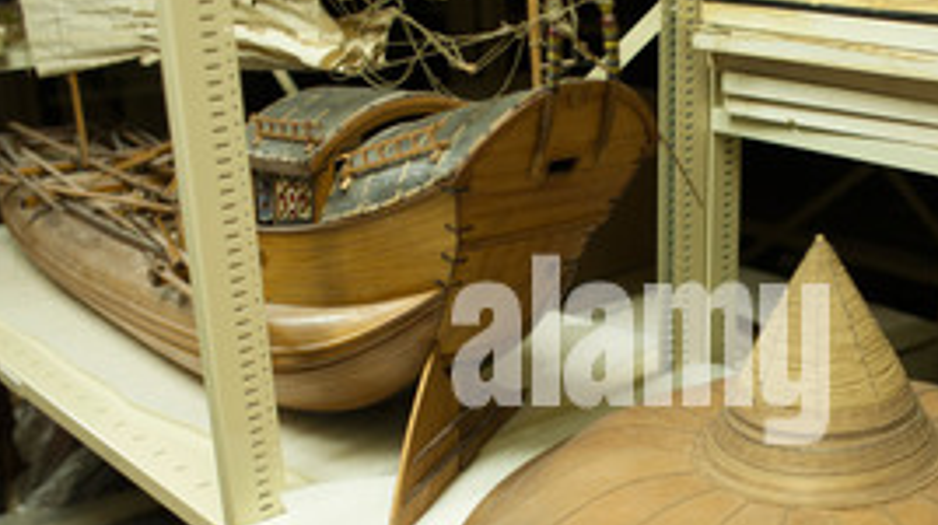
| the model ship hull camera depth | 1.53 m |
| depth order the stack of white boards at column 929, row 26 vs the surface at column 929, row 348 - farther | the surface at column 929, row 348 |
| the surface at column 673, row 71 distance from viewpoint | 1.67 m |
| the surface at column 190, row 152 depth (from camera) | 1.37 m |
